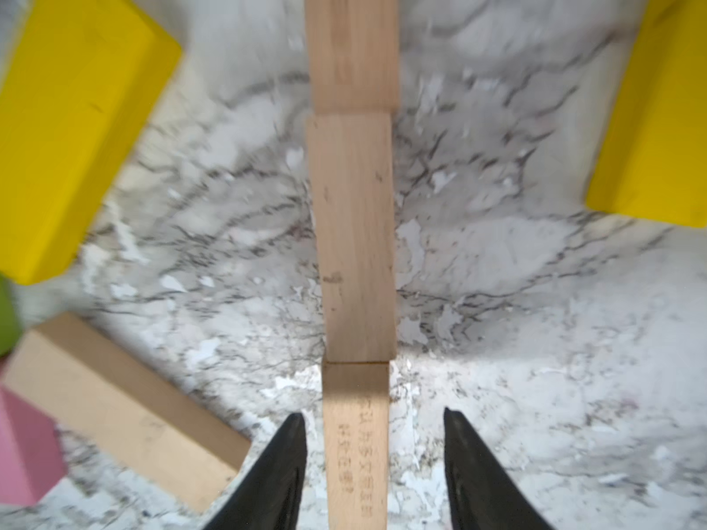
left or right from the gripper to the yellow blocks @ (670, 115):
right
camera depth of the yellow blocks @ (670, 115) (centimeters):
8.2
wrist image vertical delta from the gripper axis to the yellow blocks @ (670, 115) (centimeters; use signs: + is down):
-8.5
